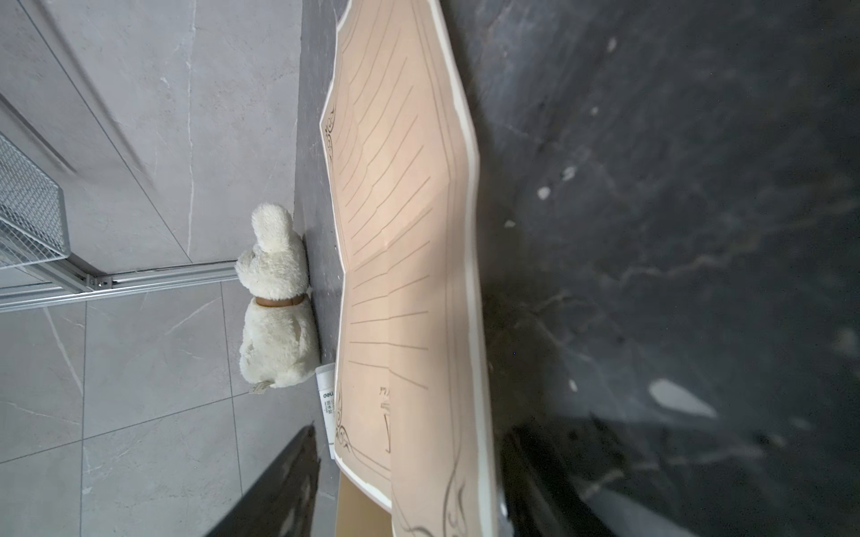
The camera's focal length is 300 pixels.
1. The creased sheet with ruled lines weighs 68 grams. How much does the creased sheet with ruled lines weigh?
68 grams
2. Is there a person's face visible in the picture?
No, there is no person's face in view.
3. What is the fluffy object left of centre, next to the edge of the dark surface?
A white plush toy
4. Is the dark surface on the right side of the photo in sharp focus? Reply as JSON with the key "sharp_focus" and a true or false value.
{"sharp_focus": false}
5. How far do the fingertips need to slide left or right to match up with the letter located at <400, 233> in cm?
Left by 0.4 cm.
6. tcp to the letter located at <400, 233> along the approach axis, how far
I need it in cm.
8.0 cm.
